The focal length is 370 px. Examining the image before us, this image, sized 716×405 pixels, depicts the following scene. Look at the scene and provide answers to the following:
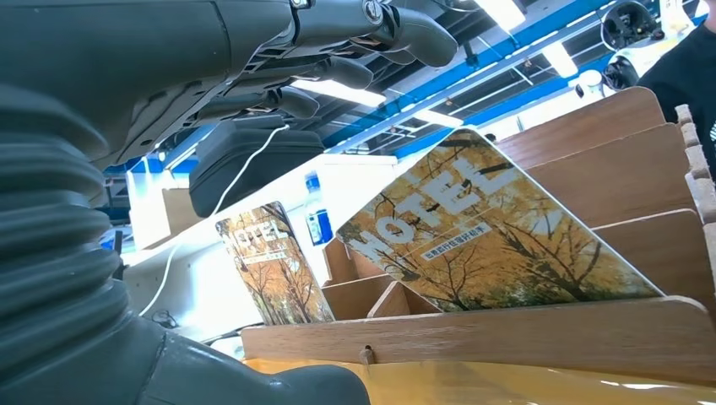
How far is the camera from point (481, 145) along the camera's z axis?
67 mm
